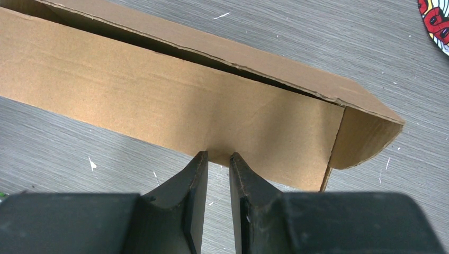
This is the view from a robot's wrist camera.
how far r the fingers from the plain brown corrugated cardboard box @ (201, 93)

43 millimetres.

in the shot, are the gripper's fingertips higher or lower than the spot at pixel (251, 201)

Higher.

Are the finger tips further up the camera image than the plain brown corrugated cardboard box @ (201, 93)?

No.

